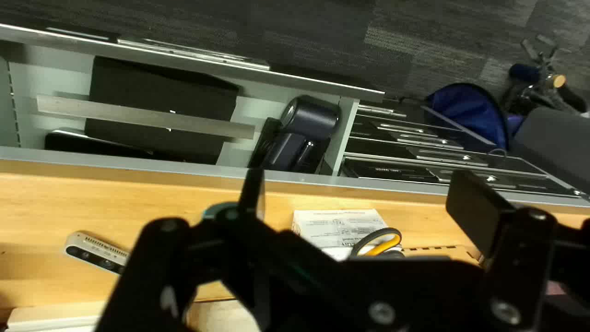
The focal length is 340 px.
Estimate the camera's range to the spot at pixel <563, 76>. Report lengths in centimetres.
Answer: In this image, the depth of the spot at pixel <563, 76> is roughly 148 cm.
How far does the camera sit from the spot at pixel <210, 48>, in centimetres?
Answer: The depth of the spot at pixel <210, 48> is 122 cm.
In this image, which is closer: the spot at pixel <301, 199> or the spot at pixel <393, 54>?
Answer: For the spot at pixel <301, 199> versus the spot at pixel <393, 54>, closer to the camera is the spot at pixel <301, 199>.
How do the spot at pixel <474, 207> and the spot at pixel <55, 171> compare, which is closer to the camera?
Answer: Comparing how far the spot at pixel <474, 207> and the spot at pixel <55, 171> are from the camera, the nearer is the spot at pixel <474, 207>.
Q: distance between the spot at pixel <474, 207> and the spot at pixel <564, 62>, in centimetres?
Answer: The Euclidean distance from the spot at pixel <474, 207> to the spot at pixel <564, 62> measures 189 cm.
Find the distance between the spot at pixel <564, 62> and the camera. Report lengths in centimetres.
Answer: The z-distance from the camera to the spot at pixel <564, 62> is 155 cm.
